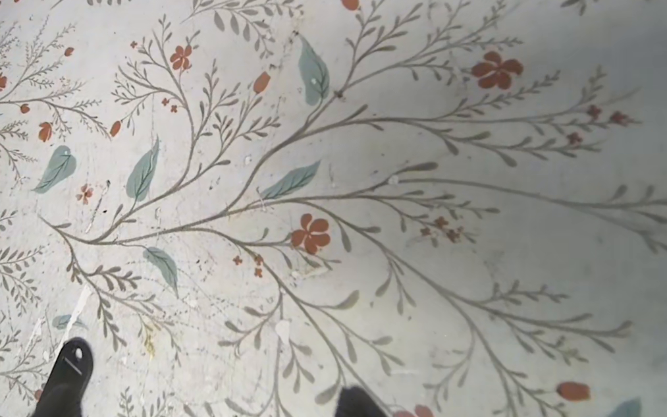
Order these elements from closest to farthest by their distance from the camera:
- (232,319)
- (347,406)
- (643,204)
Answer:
(347,406), (643,204), (232,319)

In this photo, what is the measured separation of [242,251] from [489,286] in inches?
3.70

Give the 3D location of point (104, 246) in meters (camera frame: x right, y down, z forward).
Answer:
(-0.118, 0.020, 0.211)

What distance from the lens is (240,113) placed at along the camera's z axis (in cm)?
20.2

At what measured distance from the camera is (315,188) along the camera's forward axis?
19.3 cm

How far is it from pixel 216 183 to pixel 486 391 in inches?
4.93

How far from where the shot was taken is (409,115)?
0.189 metres

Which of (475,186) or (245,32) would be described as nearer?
(475,186)

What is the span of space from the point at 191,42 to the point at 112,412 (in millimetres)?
175

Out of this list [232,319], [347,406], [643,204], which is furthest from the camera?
[232,319]

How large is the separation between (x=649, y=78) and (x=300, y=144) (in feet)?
0.384

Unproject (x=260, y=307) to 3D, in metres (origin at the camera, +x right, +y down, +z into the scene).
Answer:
(-0.033, 0.040, 0.194)

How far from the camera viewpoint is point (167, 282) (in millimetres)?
203

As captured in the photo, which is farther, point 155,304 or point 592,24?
point 155,304

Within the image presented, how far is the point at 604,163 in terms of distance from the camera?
0.579 feet

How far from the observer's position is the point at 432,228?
0.185 metres

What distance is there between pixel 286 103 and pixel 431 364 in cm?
11.1

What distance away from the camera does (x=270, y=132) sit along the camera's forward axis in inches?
7.83

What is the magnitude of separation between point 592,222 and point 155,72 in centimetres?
19.0

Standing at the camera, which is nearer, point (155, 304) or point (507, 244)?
point (507, 244)

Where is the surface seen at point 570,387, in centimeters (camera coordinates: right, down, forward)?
(7.1, 5.2, 17.4)

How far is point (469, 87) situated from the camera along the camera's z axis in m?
0.185

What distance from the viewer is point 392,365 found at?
18.4 centimetres
